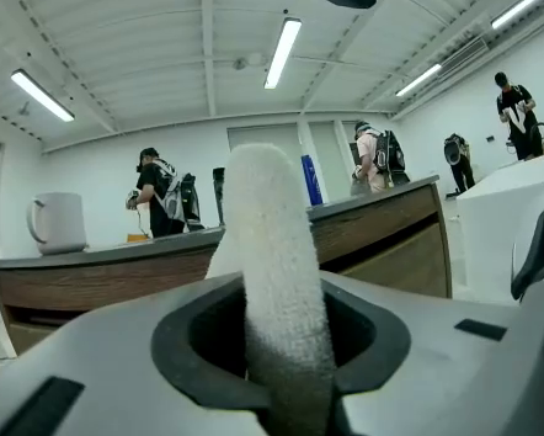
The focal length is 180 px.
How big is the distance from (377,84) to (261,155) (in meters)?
4.874

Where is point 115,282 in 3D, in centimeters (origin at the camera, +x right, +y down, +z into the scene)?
(-18.0, 8.3, 18.1)

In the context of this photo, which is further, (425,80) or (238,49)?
(425,80)

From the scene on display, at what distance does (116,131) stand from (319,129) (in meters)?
4.436

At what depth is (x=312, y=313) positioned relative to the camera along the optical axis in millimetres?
87

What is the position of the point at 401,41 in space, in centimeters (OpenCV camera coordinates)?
(222.7, -284.7, 181.7)

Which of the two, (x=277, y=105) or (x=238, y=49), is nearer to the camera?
(x=238, y=49)

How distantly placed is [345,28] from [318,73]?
1016mm

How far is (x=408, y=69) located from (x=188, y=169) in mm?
4858

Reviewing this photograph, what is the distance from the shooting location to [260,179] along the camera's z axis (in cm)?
8.6

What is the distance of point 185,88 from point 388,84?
4165 millimetres

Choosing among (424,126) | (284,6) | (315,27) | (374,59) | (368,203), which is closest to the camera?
(368,203)

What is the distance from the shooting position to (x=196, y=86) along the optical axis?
7.942ft

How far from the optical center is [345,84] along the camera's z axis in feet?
9.952

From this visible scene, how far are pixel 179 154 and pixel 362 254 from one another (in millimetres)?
3692

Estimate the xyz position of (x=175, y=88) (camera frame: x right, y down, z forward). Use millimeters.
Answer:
(-1586, -2005, 2309)

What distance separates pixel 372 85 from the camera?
10.448 feet

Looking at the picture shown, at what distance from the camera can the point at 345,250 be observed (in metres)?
0.230

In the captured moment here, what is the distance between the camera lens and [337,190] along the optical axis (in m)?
4.247

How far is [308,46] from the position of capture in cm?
195.1

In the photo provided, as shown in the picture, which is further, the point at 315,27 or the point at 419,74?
the point at 419,74

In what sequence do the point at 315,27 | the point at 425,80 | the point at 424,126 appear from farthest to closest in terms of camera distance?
the point at 424,126 → the point at 425,80 → the point at 315,27

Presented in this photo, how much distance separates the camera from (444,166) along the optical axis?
3.630 metres
